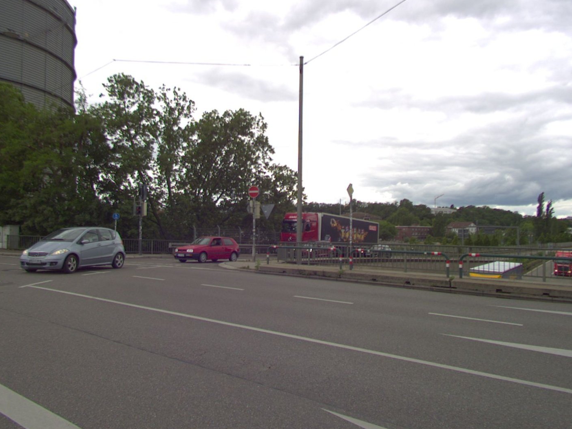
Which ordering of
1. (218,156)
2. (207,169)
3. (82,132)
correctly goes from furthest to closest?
(218,156), (207,169), (82,132)

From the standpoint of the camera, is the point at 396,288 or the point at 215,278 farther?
the point at 215,278

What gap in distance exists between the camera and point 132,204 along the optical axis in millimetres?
28621

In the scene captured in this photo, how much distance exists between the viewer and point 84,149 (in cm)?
3194

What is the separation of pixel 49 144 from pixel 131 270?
22314 millimetres

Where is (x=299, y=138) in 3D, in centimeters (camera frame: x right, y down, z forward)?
(74, -432, 2392)

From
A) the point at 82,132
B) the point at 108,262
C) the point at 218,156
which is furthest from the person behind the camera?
the point at 218,156

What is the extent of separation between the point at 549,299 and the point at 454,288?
211cm

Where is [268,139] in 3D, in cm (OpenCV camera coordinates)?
(-184, -730, 4056)

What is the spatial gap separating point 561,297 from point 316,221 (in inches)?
1040

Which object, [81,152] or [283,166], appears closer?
[81,152]

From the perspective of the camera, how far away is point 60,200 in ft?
92.2

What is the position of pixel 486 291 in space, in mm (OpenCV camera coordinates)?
(5222, 1957, 11017)

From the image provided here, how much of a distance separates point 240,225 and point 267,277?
23.8 meters

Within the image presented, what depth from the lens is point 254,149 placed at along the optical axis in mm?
36012

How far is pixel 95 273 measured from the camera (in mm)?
13362

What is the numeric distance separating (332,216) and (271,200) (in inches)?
297

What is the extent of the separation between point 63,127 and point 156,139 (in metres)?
9.34

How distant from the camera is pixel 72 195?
2772 centimetres

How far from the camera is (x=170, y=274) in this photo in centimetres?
1350

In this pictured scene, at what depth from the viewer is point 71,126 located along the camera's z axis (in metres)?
28.4

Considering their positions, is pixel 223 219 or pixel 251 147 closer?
pixel 223 219

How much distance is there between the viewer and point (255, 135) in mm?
39563
